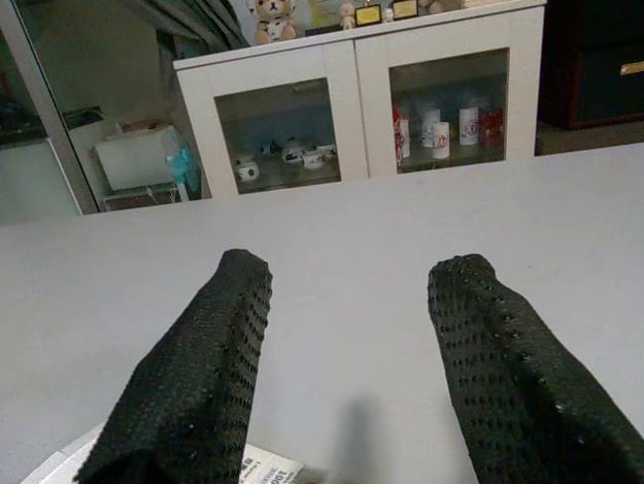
Q: Q: distance between the spot at (617, 204) and the spot at (47, 427)? Use centimeters. Leave out the unit.
A: 44.1
Q: Q: distance between the spot at (226, 474) and the spot at (544, 254)? Use centimeters. Leave out the unit.
A: 29.4
Q: Q: distance between the spot at (499, 221) and the spot at (619, 432)? Use centimeters. Leave out the unit.
A: 32.6
Q: Distance to the spot at (544, 254) exceeds distance to the spot at (47, 427) by how much? Use centimeters. Leave out the unit.
A: 6.9
Q: What's the camera depth reading for the spot at (617, 204)? Use centimeters. Leave out the unit.
A: 35.3
Q: Tell me: the spot at (499, 221) or the spot at (619, 432), which is nearer the camera?
A: spot at (619, 432)
Q: How far does the spot at (459, 302) lie from the point of view of this shot? Use centimeters. Leave out the unit.
A: 8.7
Q: Tell me the distance from the viewpoint to the spot at (226, 474). Use centimeters. Leave out the unit.
A: 6.7
